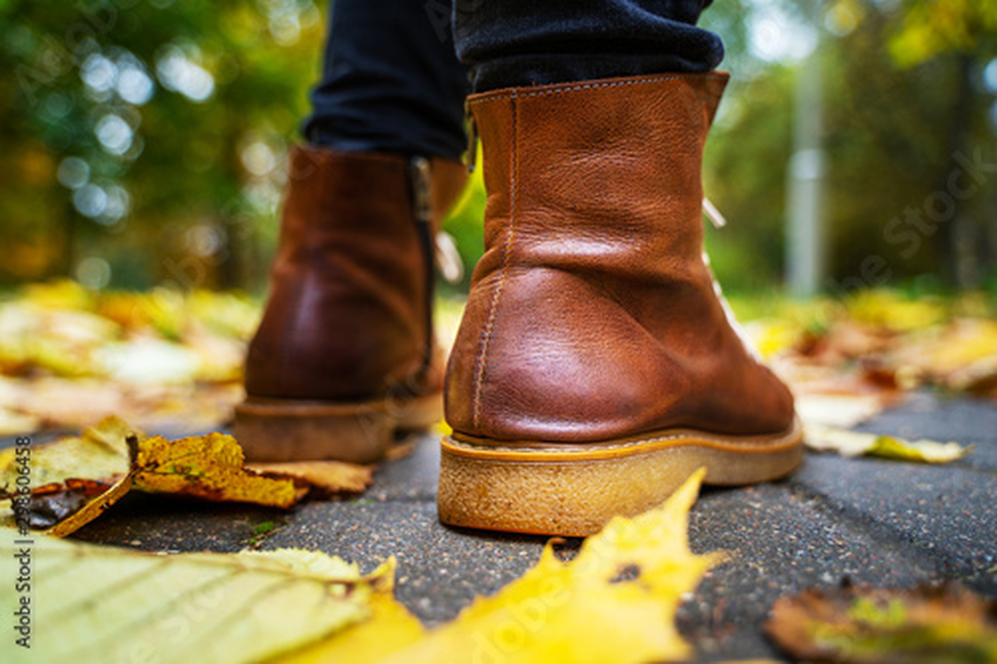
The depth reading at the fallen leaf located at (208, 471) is 323 millimetres.
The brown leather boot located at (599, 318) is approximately 95 millimetres in width.
